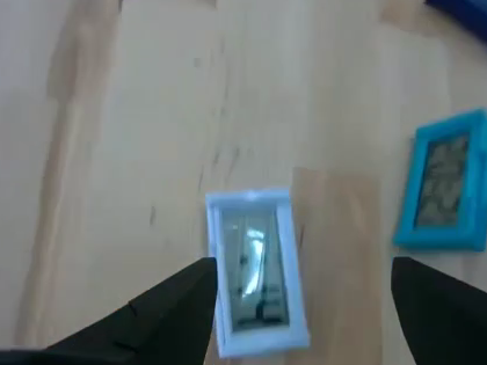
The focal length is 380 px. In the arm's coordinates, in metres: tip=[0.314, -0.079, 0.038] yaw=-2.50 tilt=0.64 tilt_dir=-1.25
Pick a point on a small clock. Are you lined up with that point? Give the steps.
Small clock: pixel (444, 220)
Going straight down, the gripper lands at: (276, 278)
Offset right in the picture ≈ 0.069 m
Offset up in the picture ≈ 0.024 m
Picture right, in the arm's axes = (cos(yaw), sin(yaw)) = (cos(-2.50), sin(-2.50)) = (-0.801, -0.598)
Picture up, in the arm's axes = (-sin(yaw), cos(yaw)) = (0.598, -0.801)
Move = offset right · picture right + offset up · picture up = 0.069 · (-0.801, -0.598) + 0.024 · (0.598, -0.801) = (-0.041, -0.060) m
New position = tip + move = (0.314, -0.079) + (-0.041, -0.060) = (0.273, -0.139) m
Length of the move = √((-0.041)² + (-0.060)²) = 0.073 m
Lined up (within 0.02 m)? 0.073 ≥ 0.02, so no
